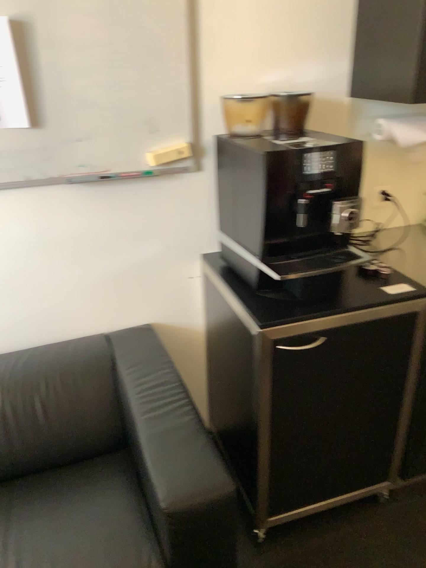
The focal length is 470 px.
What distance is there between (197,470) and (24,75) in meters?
1.20

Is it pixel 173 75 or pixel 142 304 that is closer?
pixel 173 75

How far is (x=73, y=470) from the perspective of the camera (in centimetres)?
155

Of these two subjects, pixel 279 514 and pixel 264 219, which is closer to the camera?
pixel 264 219

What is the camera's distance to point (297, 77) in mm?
1674

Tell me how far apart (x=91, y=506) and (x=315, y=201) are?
1.09 metres

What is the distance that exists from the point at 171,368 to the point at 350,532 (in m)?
0.89

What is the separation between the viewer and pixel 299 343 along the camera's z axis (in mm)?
1408

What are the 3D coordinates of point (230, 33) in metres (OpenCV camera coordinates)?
(0.06, -0.80, 1.54)

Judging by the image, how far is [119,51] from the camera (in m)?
1.44

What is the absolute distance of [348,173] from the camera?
137 centimetres

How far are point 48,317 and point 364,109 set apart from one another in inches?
56.3

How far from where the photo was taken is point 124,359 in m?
1.60

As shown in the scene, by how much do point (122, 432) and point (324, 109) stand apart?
1.38 m

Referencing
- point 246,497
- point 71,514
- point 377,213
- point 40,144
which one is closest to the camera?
point 71,514

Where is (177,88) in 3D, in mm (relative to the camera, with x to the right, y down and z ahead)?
(-113, -620, 1541)

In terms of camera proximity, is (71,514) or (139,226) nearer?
(71,514)

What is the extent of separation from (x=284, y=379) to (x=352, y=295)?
0.34m

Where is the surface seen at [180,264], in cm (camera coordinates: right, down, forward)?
(-13, -5, 182)

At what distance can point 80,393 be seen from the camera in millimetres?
1584

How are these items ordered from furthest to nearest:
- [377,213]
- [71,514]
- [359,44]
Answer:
[377,213] > [359,44] > [71,514]

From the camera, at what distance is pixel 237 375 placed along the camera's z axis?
2.09m

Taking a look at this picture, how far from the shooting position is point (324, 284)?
58.9 inches
